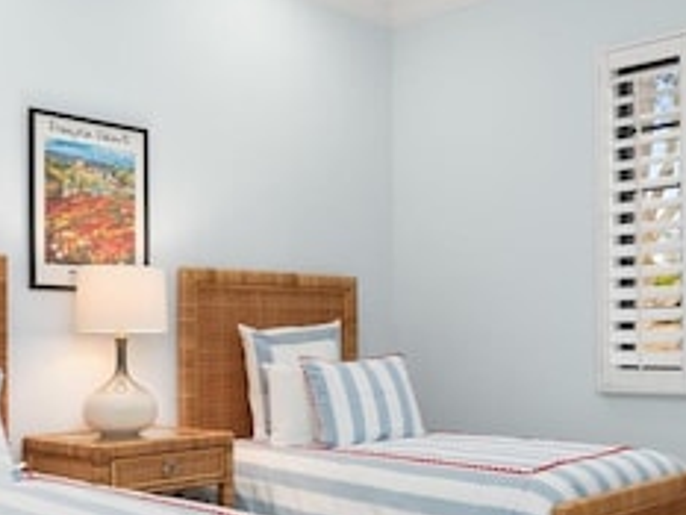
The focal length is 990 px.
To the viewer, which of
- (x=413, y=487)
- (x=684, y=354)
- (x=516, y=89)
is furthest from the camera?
(x=516, y=89)

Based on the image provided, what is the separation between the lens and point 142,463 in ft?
12.4

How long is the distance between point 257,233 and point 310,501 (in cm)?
161

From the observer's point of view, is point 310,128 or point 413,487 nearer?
point 413,487

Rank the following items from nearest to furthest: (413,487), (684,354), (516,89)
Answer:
(413,487) → (684,354) → (516,89)

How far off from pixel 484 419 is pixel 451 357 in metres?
0.39

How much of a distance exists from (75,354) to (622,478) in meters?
2.32

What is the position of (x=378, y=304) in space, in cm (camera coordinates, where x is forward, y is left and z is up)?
(563, -21, -27)

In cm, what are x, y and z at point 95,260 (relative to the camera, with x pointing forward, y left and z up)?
(436, 103, -2)

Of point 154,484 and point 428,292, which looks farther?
point 428,292

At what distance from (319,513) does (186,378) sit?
3.70 ft

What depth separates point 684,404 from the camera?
14.4ft

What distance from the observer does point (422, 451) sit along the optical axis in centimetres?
396

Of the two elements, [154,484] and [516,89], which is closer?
[154,484]

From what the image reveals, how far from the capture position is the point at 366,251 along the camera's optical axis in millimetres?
5579

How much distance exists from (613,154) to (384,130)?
150cm

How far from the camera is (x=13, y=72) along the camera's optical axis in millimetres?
4163

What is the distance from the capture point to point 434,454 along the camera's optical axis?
12.7ft

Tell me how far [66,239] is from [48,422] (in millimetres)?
754

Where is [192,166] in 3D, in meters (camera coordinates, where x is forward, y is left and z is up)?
(4.77, 0.68, 0.41)

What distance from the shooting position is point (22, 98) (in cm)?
418

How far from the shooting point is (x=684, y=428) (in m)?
4.38

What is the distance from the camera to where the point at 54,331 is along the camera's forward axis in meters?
4.24
